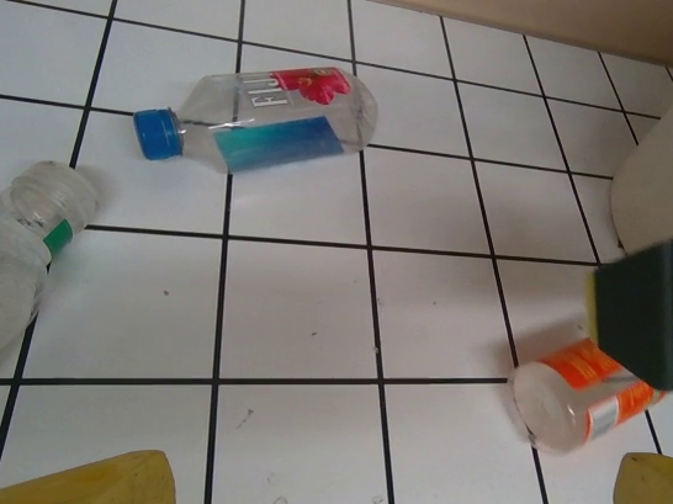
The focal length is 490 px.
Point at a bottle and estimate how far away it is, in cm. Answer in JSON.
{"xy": [239, 122], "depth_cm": 33.3}
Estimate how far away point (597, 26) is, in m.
0.579
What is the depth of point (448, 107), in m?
0.448
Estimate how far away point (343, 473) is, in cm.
27.8
